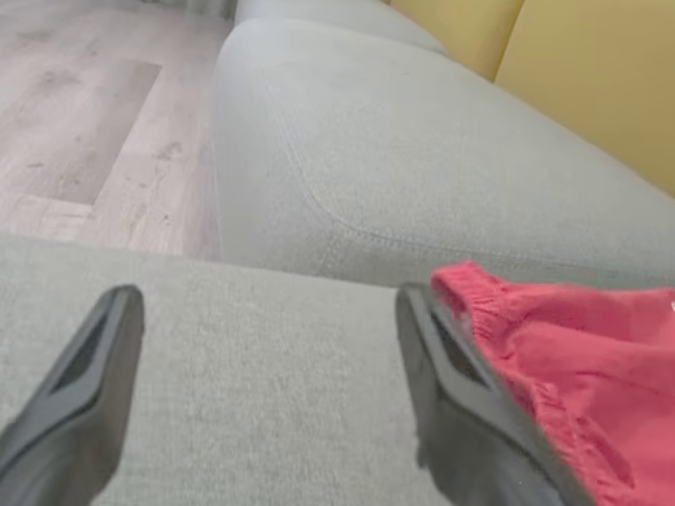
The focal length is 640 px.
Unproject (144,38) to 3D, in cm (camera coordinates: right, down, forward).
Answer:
(-79.0, -88.3, 252.7)

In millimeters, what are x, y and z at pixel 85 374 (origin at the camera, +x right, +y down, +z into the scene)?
(-33, 16, 79)

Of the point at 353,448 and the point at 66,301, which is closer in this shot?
the point at 353,448

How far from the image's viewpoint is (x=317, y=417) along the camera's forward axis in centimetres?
26.2

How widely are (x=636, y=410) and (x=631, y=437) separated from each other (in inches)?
0.51

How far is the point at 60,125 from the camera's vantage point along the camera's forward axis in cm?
146.7

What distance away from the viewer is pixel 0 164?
3.975 feet

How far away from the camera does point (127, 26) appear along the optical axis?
2.633m

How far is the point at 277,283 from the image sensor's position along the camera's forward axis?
37.4cm

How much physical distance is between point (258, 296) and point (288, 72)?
69.6 centimetres

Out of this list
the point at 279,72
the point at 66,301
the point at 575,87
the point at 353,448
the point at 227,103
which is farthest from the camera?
the point at 575,87

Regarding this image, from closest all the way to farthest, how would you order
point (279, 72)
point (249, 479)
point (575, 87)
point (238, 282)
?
point (249, 479) < point (238, 282) < point (279, 72) < point (575, 87)

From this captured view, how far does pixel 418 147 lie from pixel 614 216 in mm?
219

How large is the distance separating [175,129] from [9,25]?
41.98 inches

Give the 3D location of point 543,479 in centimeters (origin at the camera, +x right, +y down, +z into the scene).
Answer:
(2.2, 2.5, 7.2)

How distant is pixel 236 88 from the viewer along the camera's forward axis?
108.0 cm

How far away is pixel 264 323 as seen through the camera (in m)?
0.322

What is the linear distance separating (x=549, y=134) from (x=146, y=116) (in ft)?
3.688

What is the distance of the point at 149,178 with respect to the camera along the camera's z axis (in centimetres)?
134.0

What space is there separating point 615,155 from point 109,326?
1156 millimetres

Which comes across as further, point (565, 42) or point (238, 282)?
point (565, 42)

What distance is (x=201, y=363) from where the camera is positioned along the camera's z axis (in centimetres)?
27.5

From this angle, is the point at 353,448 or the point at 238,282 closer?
the point at 353,448
